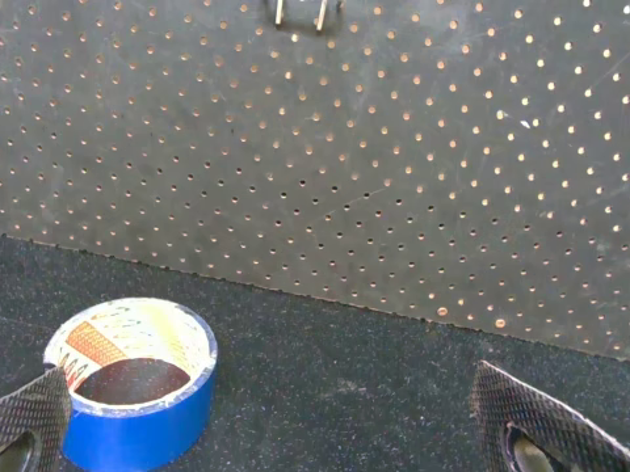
Question: Point (562, 78) is how far from the camera? Round it.
Answer: 12 inches

Question: I want to know how far point (30, 114) is from the camera. Round it.
Answer: 13 inches

Question: Which is farther out, the blue tape roll located at (137, 380) or point (433, 251)?
Answer: point (433, 251)

Question: In the actual world, the blue tape roll located at (137, 380) is how far from point (376, 96)? Round it.
Answer: 10 inches

Question: Depth to point (376, 96), please. Round it.
Answer: 12 inches

Question: In this photo, does point (66, 184) lie less than 20 inches from the point the shot was taken from?
Answer: yes

Question: In this picture, how far from the camera is point (260, 261)? Round it.
Answer: 15 inches

